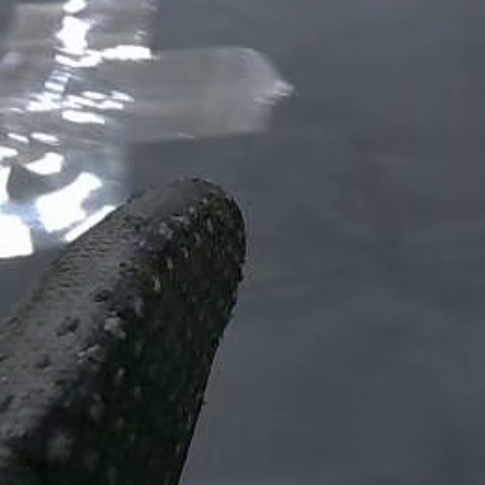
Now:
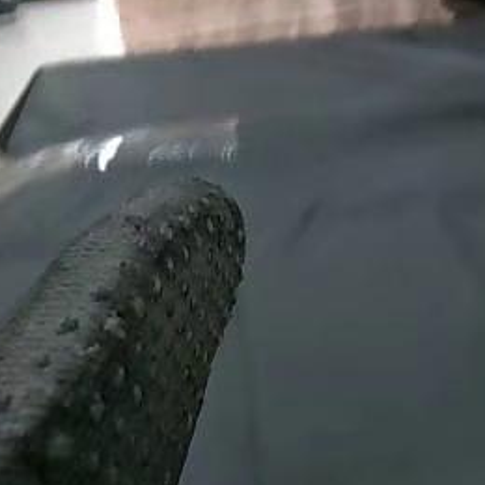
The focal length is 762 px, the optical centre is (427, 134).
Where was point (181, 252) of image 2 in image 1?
on the gripper
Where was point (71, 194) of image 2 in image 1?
out of view
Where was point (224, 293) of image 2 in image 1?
on the gripper
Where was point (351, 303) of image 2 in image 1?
out of view
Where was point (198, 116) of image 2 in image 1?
out of view
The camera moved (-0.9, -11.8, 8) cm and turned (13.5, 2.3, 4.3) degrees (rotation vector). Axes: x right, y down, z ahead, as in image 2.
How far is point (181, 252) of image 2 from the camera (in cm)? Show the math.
Same point in image 1: it moves with the camera, so can't triangulate
Depth ≈ 8.2 cm
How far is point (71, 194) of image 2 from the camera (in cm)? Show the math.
Same point in image 1: out of view, so can't triangulate
Depth ≈ 46.1 cm
